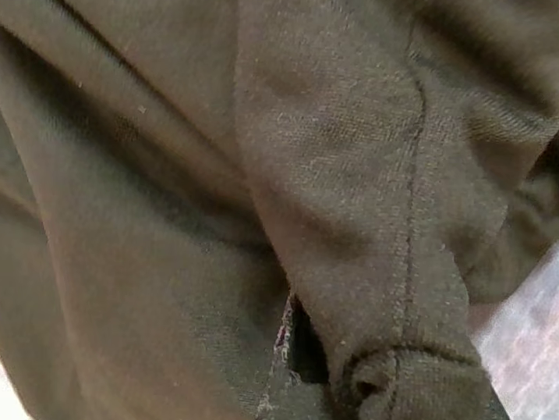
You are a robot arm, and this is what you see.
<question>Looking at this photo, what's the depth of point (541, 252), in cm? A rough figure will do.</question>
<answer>11 centimeters</answer>
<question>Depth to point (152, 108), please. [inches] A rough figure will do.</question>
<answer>5 inches</answer>
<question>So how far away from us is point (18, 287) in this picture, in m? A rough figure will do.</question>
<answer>0.17 meters</answer>
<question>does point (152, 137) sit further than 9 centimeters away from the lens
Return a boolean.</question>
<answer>true</answer>
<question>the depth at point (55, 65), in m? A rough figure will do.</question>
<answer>0.13 meters</answer>
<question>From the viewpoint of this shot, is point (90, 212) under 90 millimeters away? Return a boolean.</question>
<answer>false</answer>
